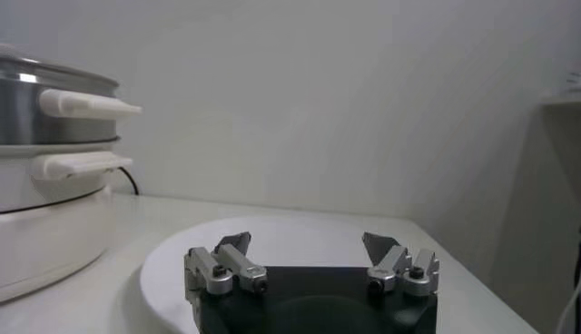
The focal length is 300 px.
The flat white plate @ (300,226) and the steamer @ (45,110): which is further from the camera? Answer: The flat white plate
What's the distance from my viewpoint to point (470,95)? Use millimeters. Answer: 607 millimeters
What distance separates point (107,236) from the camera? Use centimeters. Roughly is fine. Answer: 37 centimeters
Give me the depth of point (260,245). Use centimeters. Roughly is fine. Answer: 44 centimeters
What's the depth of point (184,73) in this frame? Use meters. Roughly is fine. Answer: 0.63 meters
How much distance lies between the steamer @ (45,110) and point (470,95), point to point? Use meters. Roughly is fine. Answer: 0.69 meters
